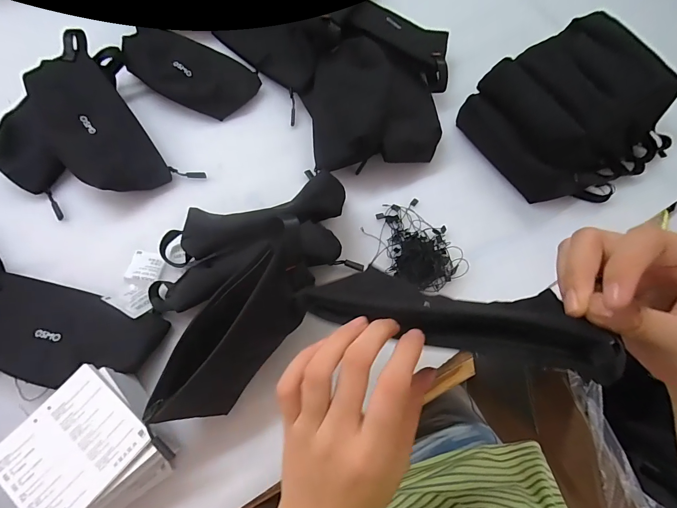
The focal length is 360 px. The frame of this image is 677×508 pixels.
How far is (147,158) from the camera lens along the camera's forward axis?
17.68 inches

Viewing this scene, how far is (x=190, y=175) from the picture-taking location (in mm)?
463

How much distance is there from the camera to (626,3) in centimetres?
65.5

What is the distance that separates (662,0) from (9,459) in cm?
109.8

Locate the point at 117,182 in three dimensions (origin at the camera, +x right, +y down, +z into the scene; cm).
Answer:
(-25.9, -8.4, 42.0)

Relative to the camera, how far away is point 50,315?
0.363 metres

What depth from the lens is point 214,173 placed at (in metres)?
0.471

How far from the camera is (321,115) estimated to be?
46.3cm

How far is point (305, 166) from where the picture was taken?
477mm

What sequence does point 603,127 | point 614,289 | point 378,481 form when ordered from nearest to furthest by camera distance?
point 614,289 → point 378,481 → point 603,127

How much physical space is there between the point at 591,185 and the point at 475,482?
14.96 inches

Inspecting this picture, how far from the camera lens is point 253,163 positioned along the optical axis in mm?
481

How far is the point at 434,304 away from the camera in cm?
28.9

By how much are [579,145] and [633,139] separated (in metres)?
0.098

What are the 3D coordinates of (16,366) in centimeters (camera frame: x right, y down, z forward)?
(-30.3, 10.6, 33.8)

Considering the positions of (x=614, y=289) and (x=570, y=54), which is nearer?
(x=614, y=289)

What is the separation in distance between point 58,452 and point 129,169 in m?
0.300

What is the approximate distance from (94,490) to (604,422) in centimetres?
64.3

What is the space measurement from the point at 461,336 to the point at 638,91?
412 millimetres

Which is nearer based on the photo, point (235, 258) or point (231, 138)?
point (235, 258)

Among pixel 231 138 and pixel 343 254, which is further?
pixel 231 138

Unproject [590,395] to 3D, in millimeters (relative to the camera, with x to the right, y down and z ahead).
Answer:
(378, 211, 538)

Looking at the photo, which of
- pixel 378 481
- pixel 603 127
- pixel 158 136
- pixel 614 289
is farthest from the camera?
pixel 158 136
